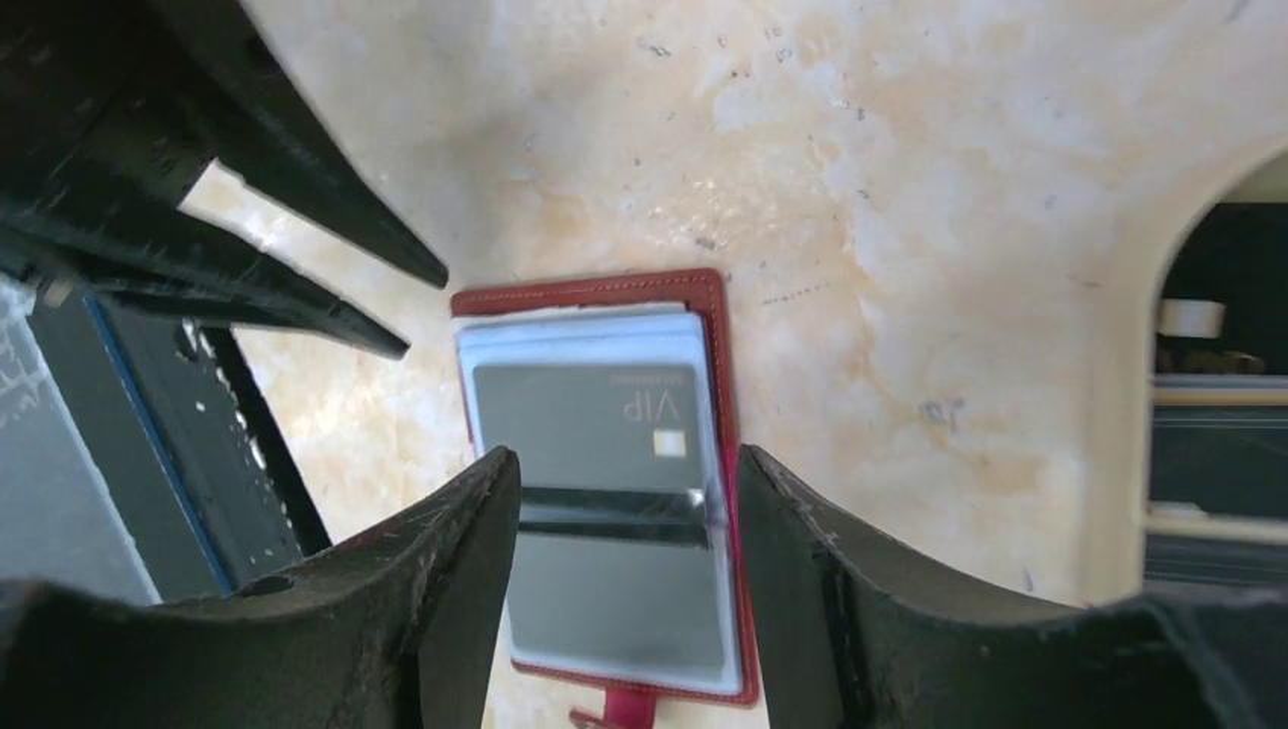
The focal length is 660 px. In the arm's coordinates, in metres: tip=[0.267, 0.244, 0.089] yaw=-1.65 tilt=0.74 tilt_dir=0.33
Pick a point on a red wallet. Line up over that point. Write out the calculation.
Red wallet: pixel (690, 287)
Spot straight below the gripper: (700, 395)
Offset right in the image ≈ -0.007 m
Offset up in the image ≈ 0.034 m
Image right, in the arm's axes = (cos(yaw), sin(yaw)) = (cos(-1.65), sin(-1.65)) = (-0.079, -0.997)
Image up, in the arm's axes = (-sin(yaw), cos(yaw)) = (0.997, -0.079)
Move = offset right · image right + offset up · image up = -0.007 · (-0.079, -0.997) + 0.034 · (0.997, -0.079) = (0.034, 0.004) m
New position = tip + move = (0.267, 0.244) + (0.034, 0.004) = (0.301, 0.248) m
Length of the move = √(0.034² + 0.004²) = 0.034 m
Lined up to begin with (within 0.02 m)? 0.034 ≥ 0.02, so no
